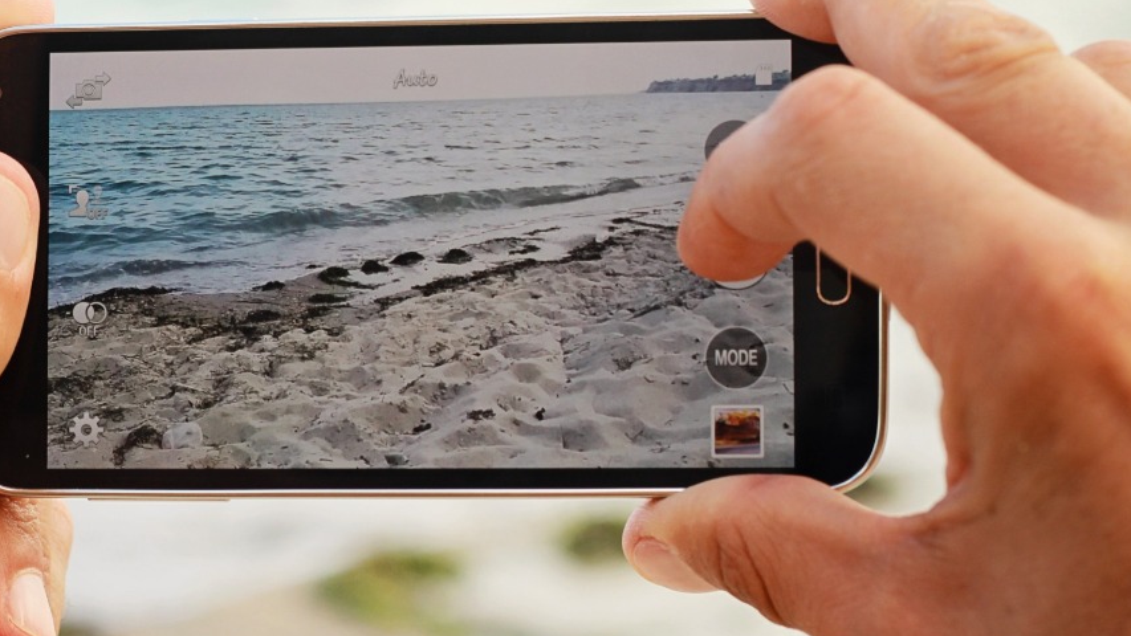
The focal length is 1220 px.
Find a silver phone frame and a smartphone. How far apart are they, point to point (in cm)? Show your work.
Silver phone frame: pixel (497, 490), depth ~ 19.0 cm
Smartphone: pixel (403, 261), depth ~ 19.1 cm
Offset across the image ~ 3.9 cm
Depth offset = 19.1 - 19.0 = 0.1 cm
Total distance = sqrt(offset across the image**2 + depth offset**2) = sqrt(3.9**2 + 0.1**2) = 3.9 cm
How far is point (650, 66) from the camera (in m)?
0.188
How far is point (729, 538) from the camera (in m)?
0.159
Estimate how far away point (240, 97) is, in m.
0.191
